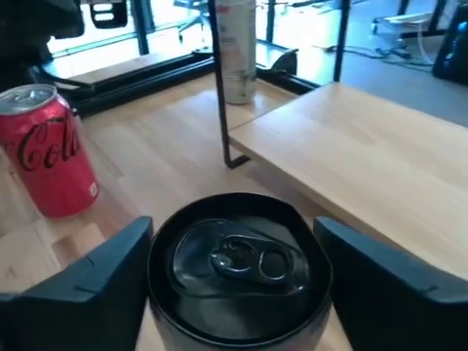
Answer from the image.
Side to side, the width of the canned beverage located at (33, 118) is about 64 mm.
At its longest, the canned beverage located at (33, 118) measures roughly 128 mm.
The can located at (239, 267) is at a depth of 91 mm.
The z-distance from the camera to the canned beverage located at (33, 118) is 258 mm.
